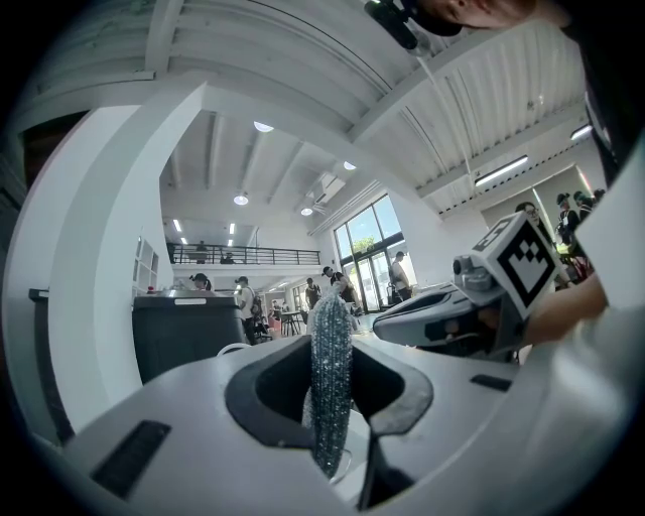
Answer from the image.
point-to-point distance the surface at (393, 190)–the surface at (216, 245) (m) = 6.32
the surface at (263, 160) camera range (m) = 4.19
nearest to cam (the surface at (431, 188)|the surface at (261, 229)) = surface at (431, 188)
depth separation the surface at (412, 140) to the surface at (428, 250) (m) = 2.32
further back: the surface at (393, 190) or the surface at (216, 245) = surface at (216, 245)
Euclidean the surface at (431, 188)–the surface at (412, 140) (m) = 1.27
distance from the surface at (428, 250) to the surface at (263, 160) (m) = 5.78
